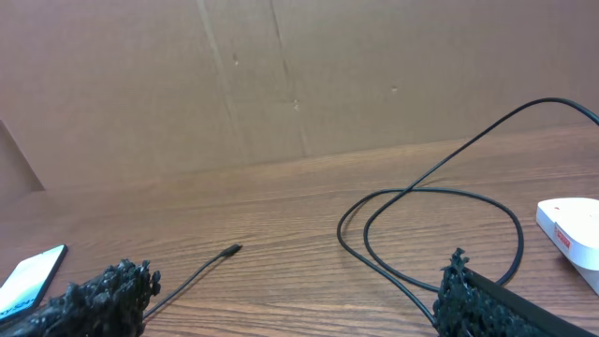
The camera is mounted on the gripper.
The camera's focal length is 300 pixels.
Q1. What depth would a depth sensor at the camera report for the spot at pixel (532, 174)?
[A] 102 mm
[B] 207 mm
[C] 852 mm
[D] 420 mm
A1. [D]

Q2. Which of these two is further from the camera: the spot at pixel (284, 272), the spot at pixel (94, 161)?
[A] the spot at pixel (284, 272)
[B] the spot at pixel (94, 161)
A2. [B]

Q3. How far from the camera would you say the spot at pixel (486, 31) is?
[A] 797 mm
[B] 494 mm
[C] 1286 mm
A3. [B]

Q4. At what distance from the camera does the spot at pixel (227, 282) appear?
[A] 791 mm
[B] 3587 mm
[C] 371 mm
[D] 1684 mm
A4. [C]

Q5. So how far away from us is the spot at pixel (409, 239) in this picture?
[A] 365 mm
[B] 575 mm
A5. [A]

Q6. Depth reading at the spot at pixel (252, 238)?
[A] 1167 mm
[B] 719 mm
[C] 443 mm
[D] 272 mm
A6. [C]

